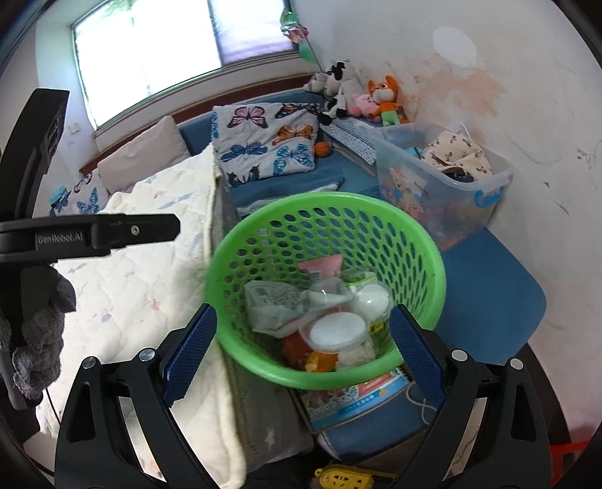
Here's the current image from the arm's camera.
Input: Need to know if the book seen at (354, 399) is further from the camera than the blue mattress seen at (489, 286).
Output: No
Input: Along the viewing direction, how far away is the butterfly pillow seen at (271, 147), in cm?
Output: 109.7 centimetres
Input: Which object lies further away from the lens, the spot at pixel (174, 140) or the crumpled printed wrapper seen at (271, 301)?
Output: The spot at pixel (174, 140)
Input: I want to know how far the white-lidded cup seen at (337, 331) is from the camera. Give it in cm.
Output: 28.7 centimetres
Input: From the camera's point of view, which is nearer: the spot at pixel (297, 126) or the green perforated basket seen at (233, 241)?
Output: The green perforated basket seen at (233, 241)
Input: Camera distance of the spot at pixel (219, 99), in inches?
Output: 49.6 inches
